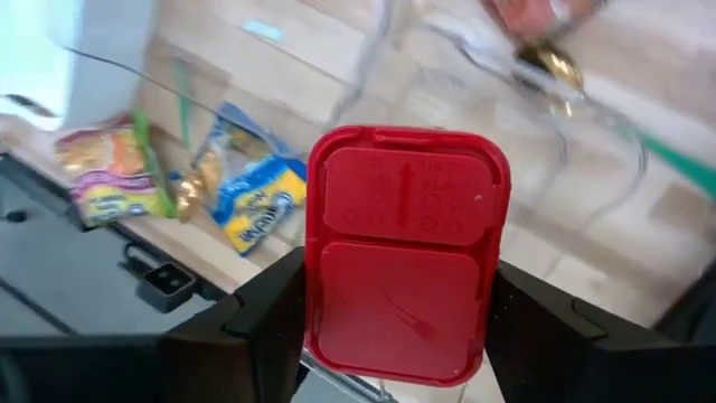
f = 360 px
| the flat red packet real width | 1.8 in |
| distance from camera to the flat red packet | 3.5 in |
